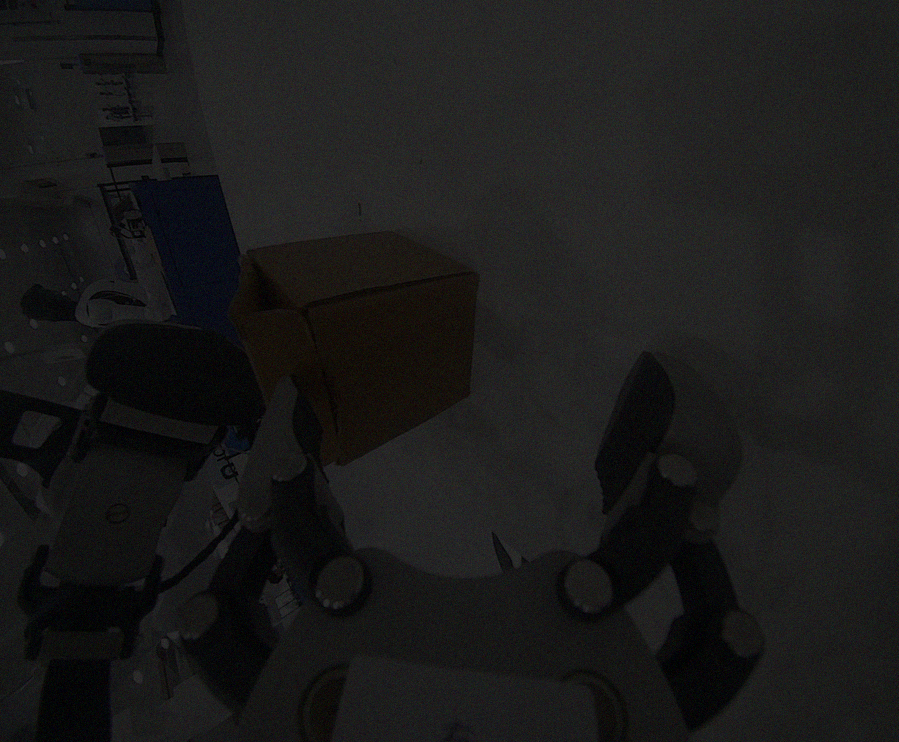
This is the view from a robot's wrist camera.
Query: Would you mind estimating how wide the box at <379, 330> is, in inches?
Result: 4 inches
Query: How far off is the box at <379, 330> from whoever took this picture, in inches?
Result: 5 inches
